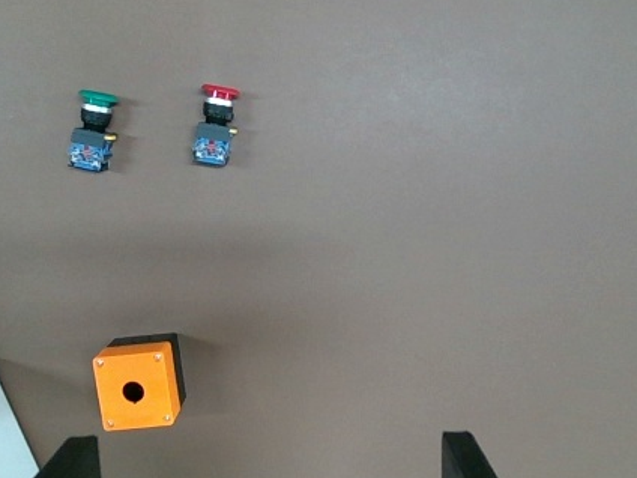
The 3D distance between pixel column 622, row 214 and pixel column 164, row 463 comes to 22.6 inches.
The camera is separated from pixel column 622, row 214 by 24.4 inches.
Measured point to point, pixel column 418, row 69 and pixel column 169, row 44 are 10.1 inches apart.
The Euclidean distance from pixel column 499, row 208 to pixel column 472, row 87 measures 5.1 inches.
